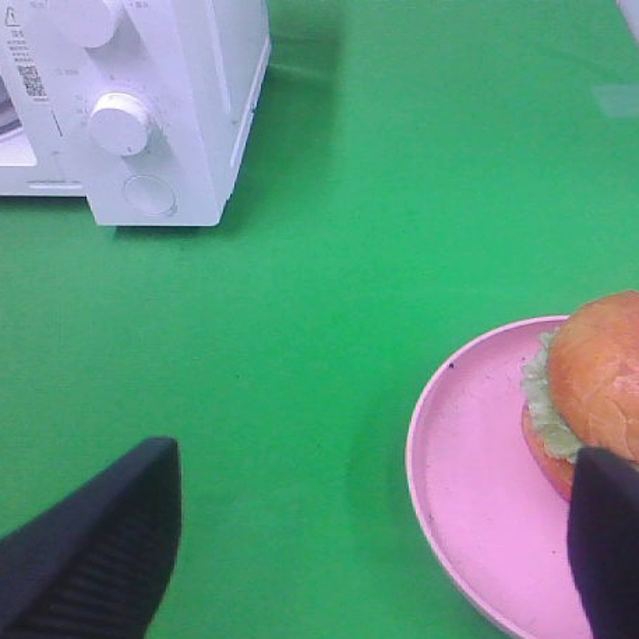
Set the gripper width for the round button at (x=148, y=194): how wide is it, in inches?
about 1.3 in
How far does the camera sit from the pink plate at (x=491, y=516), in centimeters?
about 37.2 cm
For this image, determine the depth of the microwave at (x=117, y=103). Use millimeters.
about 434 mm
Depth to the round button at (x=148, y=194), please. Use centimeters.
about 49.6 cm
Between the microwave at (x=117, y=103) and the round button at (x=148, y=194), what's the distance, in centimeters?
about 7.7 cm
